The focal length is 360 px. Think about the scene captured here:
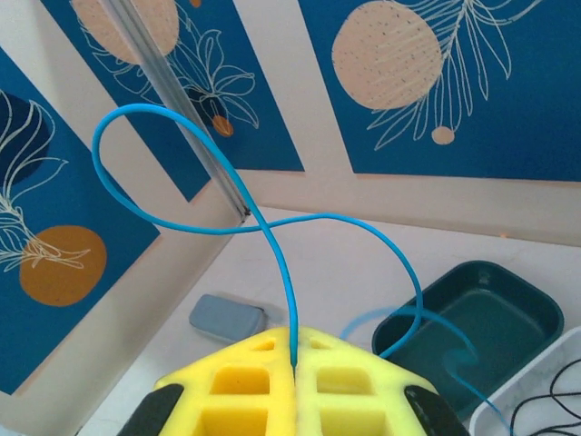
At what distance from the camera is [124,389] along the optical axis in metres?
0.72

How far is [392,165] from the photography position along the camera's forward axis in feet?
2.25

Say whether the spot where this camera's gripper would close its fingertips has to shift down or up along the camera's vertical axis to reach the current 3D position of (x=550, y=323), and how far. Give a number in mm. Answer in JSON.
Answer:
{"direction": "down", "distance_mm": 114}

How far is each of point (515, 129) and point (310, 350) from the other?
1.892 feet

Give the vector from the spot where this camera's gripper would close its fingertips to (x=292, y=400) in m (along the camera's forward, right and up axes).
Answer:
(-0.034, -0.001, 0.003)

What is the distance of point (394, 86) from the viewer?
1.869 feet

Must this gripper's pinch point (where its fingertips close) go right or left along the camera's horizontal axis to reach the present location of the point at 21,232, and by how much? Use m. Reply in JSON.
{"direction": "left", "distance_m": 0.482}

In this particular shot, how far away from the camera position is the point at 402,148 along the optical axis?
646 mm

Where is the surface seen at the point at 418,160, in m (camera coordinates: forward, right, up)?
(0.648, 0.237, 0.105)

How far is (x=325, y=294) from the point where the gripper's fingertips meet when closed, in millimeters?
636

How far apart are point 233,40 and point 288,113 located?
16.9 cm

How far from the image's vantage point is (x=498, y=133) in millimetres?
539

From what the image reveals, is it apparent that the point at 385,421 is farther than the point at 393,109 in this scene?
No

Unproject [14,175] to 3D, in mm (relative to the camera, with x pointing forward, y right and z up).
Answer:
(619, -481, 74)

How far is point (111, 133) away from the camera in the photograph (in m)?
0.75

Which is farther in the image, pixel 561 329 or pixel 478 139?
pixel 478 139

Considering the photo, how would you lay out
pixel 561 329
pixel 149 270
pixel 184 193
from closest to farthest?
pixel 561 329 < pixel 149 270 < pixel 184 193

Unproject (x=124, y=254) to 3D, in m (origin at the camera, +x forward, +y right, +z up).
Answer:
(0.796, -0.367, -0.082)

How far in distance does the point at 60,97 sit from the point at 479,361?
84.5cm

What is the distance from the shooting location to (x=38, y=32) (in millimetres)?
627

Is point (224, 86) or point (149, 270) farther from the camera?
point (149, 270)

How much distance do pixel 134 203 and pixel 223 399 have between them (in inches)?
32.29

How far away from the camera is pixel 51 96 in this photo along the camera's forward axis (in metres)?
0.65

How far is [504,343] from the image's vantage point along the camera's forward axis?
1.719 feet

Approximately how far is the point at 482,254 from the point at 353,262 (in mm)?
241

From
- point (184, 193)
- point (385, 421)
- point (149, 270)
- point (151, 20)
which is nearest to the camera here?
point (385, 421)

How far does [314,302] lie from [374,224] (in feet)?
0.75
